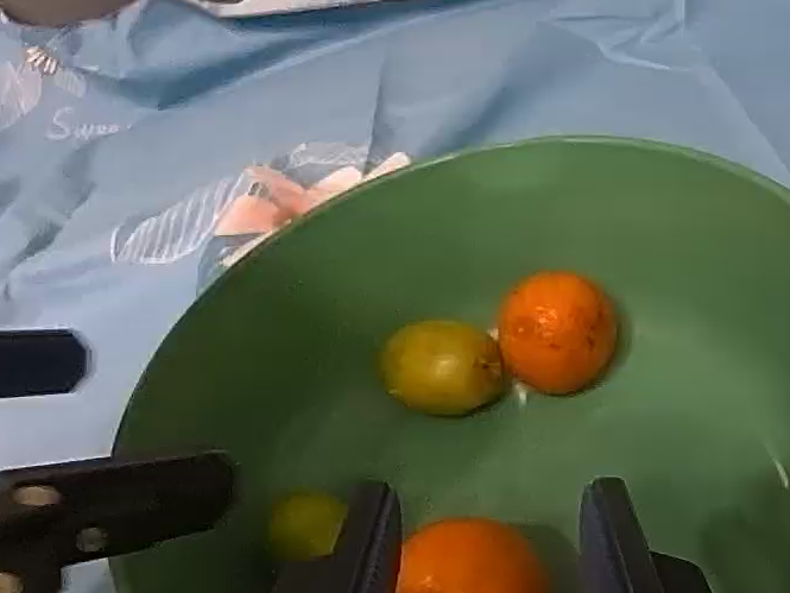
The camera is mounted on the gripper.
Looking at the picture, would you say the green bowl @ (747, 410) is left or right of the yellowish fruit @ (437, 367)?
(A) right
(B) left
A
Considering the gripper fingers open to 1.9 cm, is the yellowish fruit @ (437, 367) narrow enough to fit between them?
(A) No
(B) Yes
A
